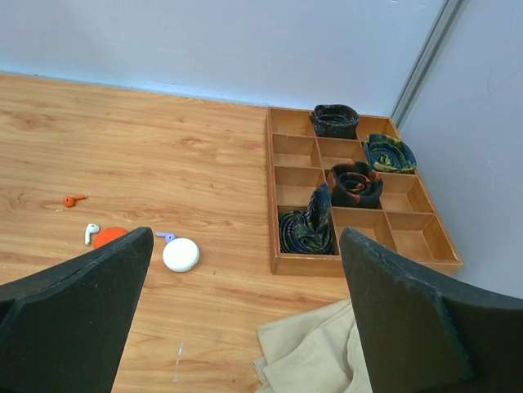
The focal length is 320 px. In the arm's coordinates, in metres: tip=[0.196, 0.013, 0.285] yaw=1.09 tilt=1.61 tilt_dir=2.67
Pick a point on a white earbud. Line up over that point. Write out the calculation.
White earbud: at (91, 228)
Where the gripper would land: (227, 379)
Gap right in the image ~ -0.209 m
Gap up in the image ~ 0.185 m
Image right, in the arm's axes = (cos(yaw), sin(yaw)) = (cos(1.09), sin(1.09)) = (0.462, 0.887)
Image up, in the arm's axes = (-sin(yaw), cos(yaw)) = (-0.887, 0.462)
Move = gap right * image right + gap up * image up = -0.209 * (0.462, 0.887) + 0.185 * (-0.887, 0.462) = (-0.261, -0.100) m
Goal = tip + move = (0.196, 0.013) + (-0.261, -0.100) = (-0.065, -0.087) m
Distance to move = sqrt((-0.261)**2 + (-0.100)**2) = 0.280 m
Lined up to begin with (within 0.02 m)? 0.280 >= 0.02, so no
